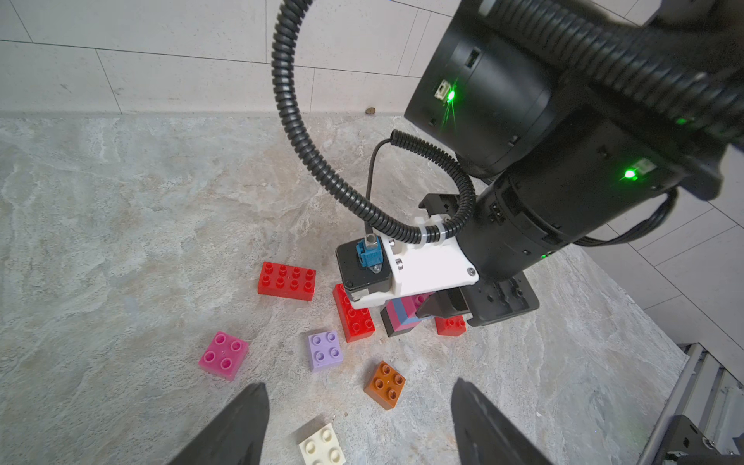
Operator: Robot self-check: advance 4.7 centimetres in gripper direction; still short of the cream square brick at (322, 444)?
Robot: yes
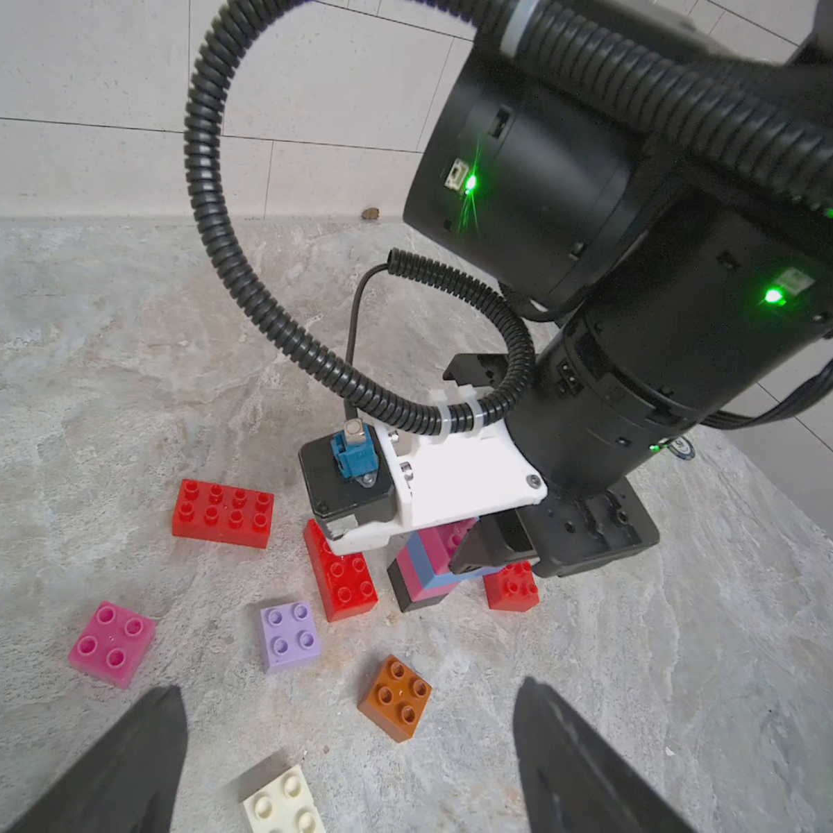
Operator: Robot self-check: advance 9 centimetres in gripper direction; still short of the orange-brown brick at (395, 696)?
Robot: yes
